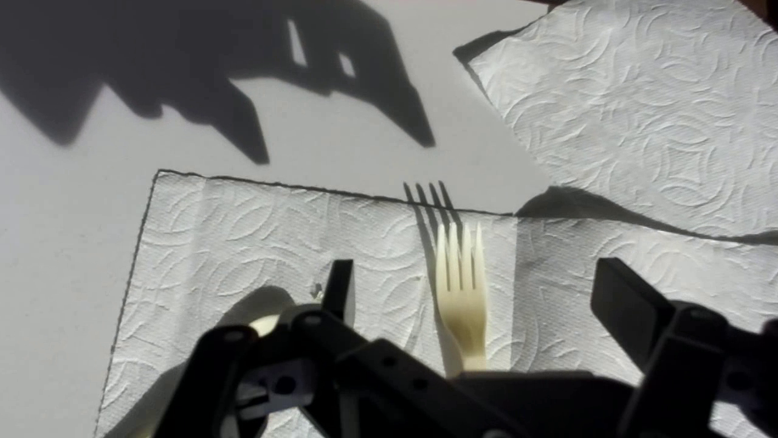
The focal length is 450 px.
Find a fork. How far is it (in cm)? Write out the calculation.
Location: (460, 274)
Edges: (436, 296), (485, 296)
Size in the image = 485 - 436 = 49 px
True size: about 2.4 cm
Distance = focal length * true size / size in the image = 450 * 2.4 / 49 = 22.0 cm
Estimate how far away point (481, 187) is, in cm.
23.1
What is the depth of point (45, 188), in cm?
21.4
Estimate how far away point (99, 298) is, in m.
0.21
